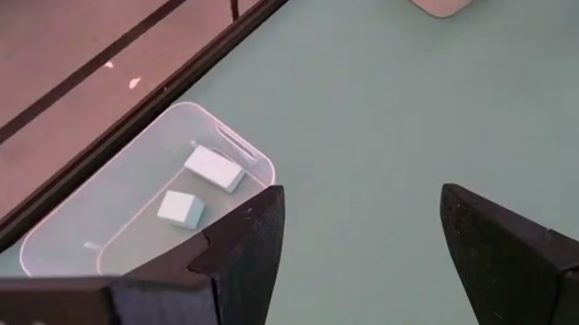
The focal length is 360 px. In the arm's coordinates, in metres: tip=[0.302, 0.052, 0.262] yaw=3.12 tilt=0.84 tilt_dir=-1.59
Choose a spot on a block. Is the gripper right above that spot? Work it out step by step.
Block: pixel (181, 208)
Where the gripper would land: (347, 287)
Offset right in the picture ≈ -0.167 m
Offset up in the picture ≈ 0.071 m
Picture right, in the arm's axes = (cos(yaw), sin(yaw)) = (cos(3.12), sin(3.12)) = (-1.000, 0.022)
Picture up, in the arm's axes = (-sin(yaw), cos(yaw)) = (-0.022, -1.000)
Move = offset right × picture right + offset up × picture up = -0.167 × (-1.000, 0.022) + 0.071 × (-0.022, -1.000) = (0.165, -0.075) m
Target = tip + move = (0.302, 0.052) + (0.165, -0.075) = (0.467, -0.023) m
Length of the move = √(0.165² + (-0.075)²) = 0.181 m
Lined up (within 0.02 m)? 0.181 ≥ 0.02, so no
